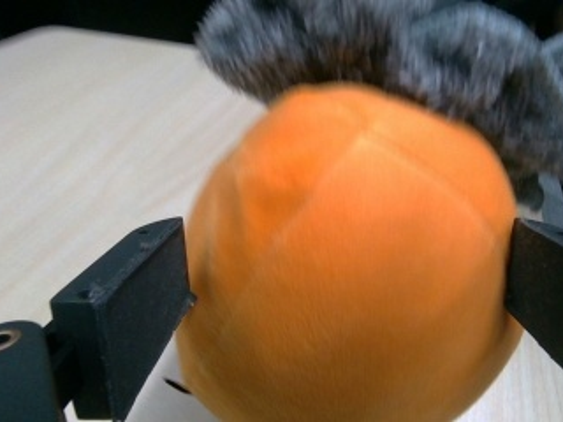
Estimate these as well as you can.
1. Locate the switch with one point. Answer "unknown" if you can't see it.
unknown
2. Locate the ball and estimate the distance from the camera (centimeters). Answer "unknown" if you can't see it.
column 343, row 245, 7.6 cm
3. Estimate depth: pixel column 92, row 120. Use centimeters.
In this image, the depth of pixel column 92, row 120 is roughly 35.0 cm.
